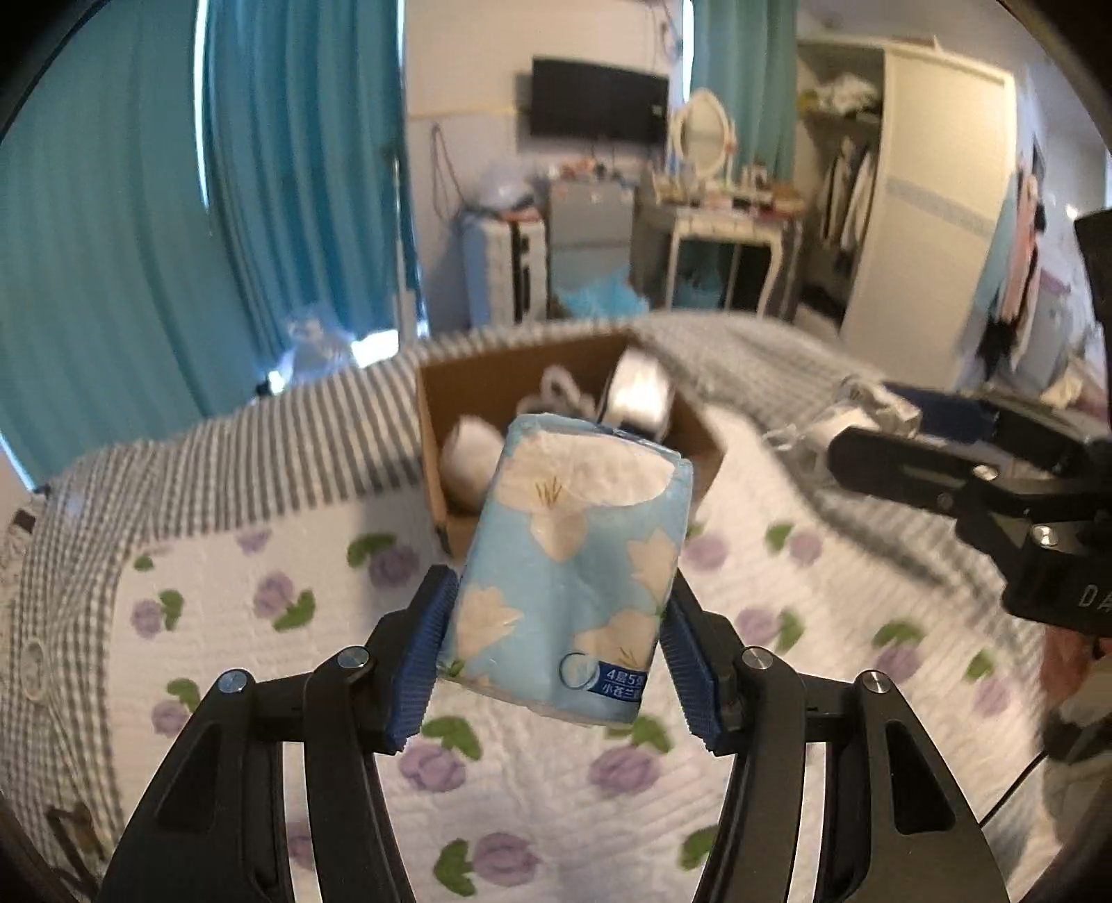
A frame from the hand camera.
Operator: What's the camera's distance to the blue-and-white tissue pack? Report lengths in millimetres. Leave out the unit.
Robot: 99
Operator: How wide do my fingers need to spread to hold the blue-and-white tissue pack? Report lengths in millimetres. Leave out the unit.
Robot: 50
